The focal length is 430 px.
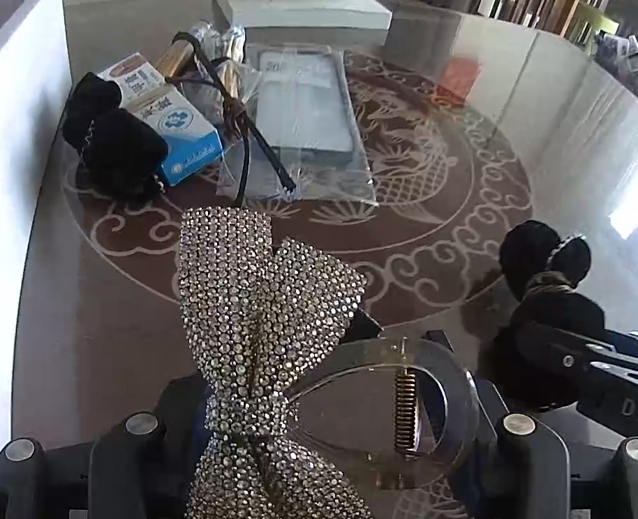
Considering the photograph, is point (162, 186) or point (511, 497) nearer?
point (511, 497)

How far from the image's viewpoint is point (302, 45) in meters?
0.398

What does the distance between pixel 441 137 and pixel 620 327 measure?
0.213 metres

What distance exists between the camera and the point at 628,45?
769 millimetres

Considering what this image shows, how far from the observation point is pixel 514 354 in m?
0.200

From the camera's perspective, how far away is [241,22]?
0.429 m

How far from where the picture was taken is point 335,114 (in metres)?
0.319

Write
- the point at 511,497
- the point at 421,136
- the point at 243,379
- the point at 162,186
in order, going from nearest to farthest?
the point at 511,497 < the point at 243,379 < the point at 162,186 < the point at 421,136

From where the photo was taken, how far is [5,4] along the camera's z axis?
0.222m

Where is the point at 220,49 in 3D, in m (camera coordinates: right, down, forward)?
(-0.083, -0.175, 0.323)

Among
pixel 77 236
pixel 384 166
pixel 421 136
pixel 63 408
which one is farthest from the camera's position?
pixel 421 136

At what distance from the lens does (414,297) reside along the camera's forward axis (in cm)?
23.4

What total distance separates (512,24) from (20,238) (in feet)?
2.758

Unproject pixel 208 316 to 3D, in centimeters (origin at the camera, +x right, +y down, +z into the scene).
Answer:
(-2.6, 1.4, 9.9)

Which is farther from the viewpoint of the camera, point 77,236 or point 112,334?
point 77,236

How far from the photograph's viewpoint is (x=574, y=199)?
329 millimetres

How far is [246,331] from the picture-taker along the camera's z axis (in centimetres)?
9.6

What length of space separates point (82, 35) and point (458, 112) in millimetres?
419

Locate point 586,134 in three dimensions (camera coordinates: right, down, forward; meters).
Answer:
(0.320, -0.144, 0.426)

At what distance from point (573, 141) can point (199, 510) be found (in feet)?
1.587

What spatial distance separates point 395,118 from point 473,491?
33.0 cm

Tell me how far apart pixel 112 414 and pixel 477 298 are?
0.204 meters

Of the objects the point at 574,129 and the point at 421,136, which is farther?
the point at 574,129
